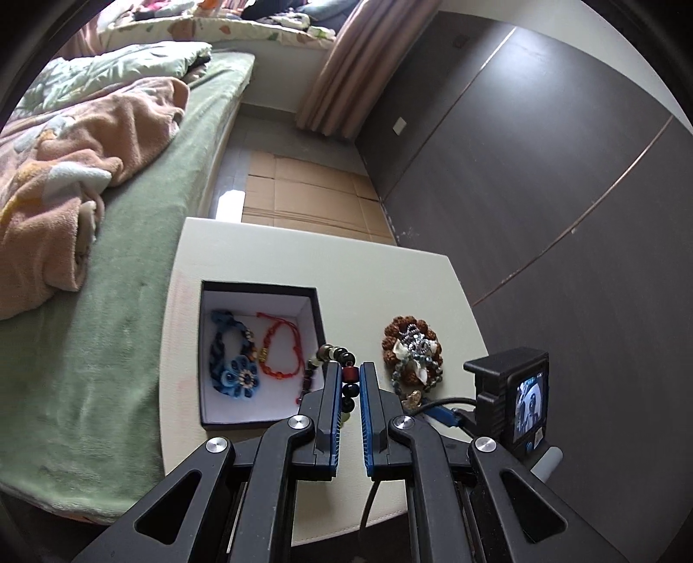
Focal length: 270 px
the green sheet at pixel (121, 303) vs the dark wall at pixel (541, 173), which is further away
the dark wall
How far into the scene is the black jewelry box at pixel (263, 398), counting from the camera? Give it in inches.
around 9 in
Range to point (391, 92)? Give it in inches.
around 49 in
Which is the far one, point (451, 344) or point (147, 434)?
point (451, 344)
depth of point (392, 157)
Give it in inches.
around 49 in
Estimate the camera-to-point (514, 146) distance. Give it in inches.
around 25 in
